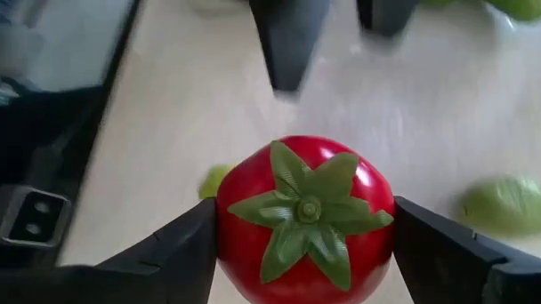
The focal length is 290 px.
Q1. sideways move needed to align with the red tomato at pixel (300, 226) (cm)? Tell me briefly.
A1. Something like 0.5 cm left.

